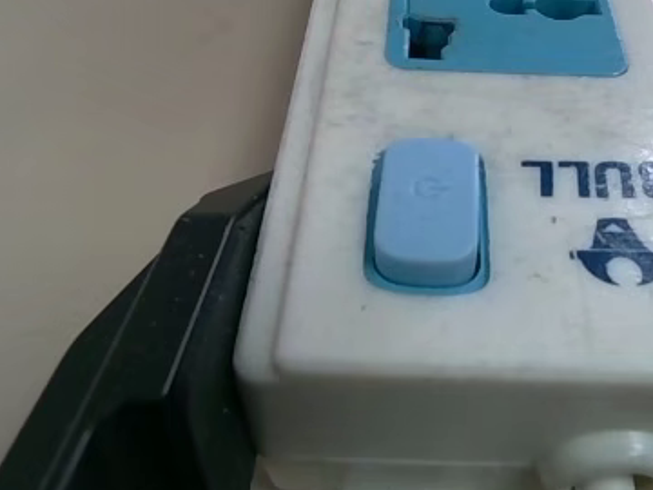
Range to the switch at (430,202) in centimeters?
7.4 cm
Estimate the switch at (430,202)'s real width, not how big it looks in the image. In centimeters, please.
1.1 cm
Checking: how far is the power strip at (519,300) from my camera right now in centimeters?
7.1 cm
